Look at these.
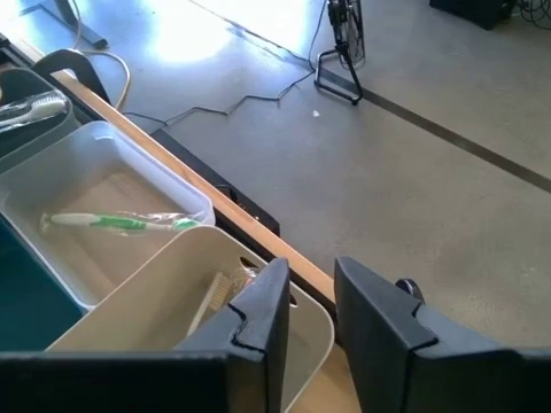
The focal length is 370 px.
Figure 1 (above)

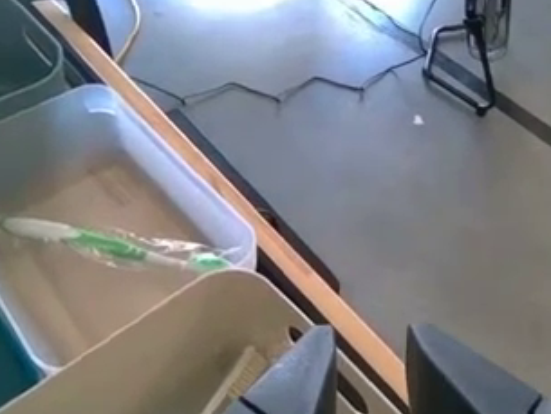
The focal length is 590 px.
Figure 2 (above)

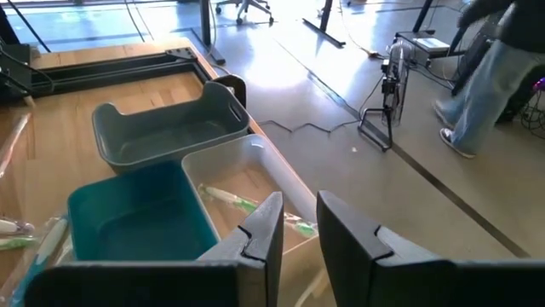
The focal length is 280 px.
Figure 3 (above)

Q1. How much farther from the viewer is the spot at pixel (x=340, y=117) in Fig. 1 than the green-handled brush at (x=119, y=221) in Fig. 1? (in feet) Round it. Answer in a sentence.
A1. The extra depth of the spot at pixel (x=340, y=117) in Fig. 1 over the green-handled brush at (x=119, y=221) in Fig. 1 is 5 ft.

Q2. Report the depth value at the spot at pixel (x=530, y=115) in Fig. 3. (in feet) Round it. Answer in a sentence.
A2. From where the picture was taken, the spot at pixel (x=530, y=115) in Fig. 3 is about 8 ft away.

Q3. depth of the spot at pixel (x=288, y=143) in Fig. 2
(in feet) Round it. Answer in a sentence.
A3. The spot at pixel (x=288, y=143) in Fig. 2 lies at roughly 6 ft from the camera.

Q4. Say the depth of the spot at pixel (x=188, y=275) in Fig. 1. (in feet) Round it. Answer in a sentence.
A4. The z-distance from the camera to the spot at pixel (x=188, y=275) in Fig. 1 is 1 ft.

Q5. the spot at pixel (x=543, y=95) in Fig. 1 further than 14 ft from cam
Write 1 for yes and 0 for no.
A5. 0

